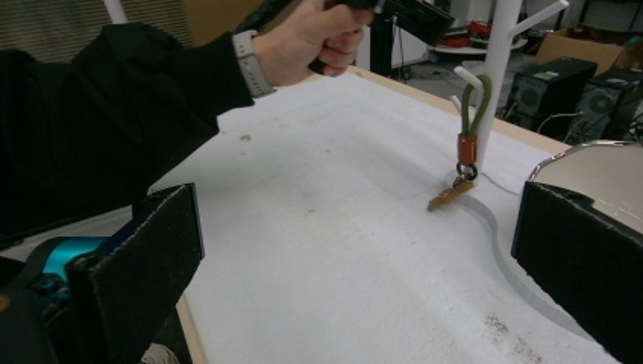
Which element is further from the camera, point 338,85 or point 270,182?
point 338,85

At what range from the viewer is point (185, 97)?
0.318m

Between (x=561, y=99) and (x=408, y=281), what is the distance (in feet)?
5.856

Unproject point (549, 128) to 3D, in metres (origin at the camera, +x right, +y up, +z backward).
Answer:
(1.155, 0.270, -1.654)

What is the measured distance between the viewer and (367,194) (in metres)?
0.427

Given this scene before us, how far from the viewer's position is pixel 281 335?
0.280m

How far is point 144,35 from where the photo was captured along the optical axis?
326mm

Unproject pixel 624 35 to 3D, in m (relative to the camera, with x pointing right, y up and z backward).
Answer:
(2.148, 1.035, -2.330)

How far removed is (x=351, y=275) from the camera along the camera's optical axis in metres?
0.326

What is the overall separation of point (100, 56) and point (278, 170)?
9.98 inches

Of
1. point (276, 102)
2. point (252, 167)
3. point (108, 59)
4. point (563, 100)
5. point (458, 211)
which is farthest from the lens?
point (563, 100)

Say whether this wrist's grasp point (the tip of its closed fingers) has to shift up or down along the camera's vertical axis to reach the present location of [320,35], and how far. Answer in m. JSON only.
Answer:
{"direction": "up", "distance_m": 0.137}

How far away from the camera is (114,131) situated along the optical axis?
1.012ft

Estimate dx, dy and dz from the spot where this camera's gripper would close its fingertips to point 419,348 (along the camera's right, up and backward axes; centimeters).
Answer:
(7.0, -12.7, -15.1)

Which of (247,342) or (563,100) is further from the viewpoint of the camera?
(563,100)

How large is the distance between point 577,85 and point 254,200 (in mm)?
1871

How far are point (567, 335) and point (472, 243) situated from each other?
0.362 feet

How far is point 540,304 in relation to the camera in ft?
0.914

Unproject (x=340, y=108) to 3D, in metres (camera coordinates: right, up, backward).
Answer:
(0.038, 0.145, -0.655)

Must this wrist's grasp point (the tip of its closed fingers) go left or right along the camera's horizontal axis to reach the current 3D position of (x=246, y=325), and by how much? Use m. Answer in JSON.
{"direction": "left", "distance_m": 0.075}

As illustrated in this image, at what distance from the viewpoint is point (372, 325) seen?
0.282 m

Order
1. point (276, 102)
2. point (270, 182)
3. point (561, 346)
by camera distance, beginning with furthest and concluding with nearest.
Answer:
point (276, 102)
point (270, 182)
point (561, 346)

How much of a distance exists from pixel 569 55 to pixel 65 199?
299.8 centimetres

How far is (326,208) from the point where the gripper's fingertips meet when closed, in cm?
30.0

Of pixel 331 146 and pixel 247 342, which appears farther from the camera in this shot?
pixel 331 146

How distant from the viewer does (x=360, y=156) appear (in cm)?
50.3

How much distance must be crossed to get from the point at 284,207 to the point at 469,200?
224 mm
